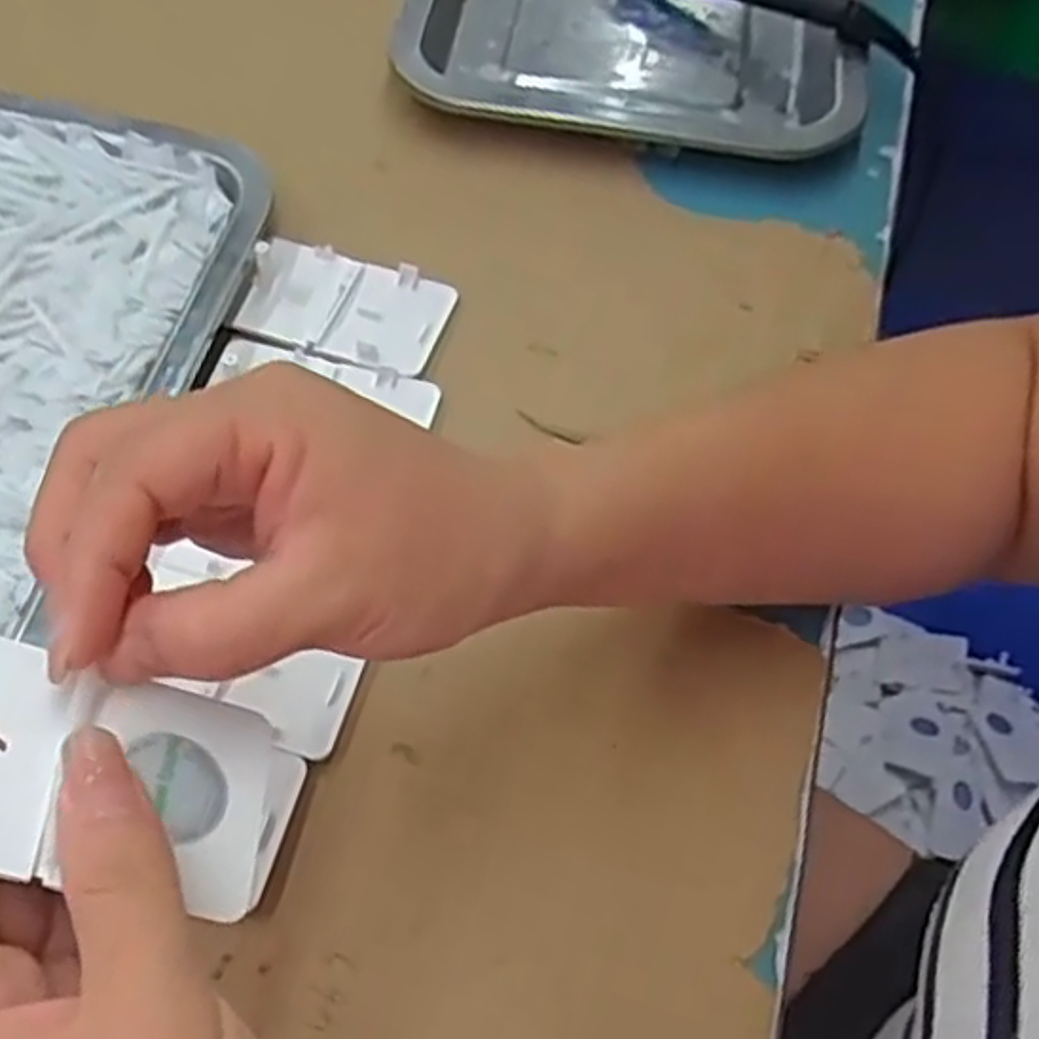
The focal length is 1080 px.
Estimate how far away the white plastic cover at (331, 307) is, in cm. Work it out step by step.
Edge pixels: (252, 282), (443, 330)
Physical size ≈ 7.8 cm
Apparent size = √((443 − 252)² + (330 − 282)²) = 197 px
Depth = focal length × physical size ÷ apparent size = 1080 × 7.8 ÷ 197 = 42.8 cm
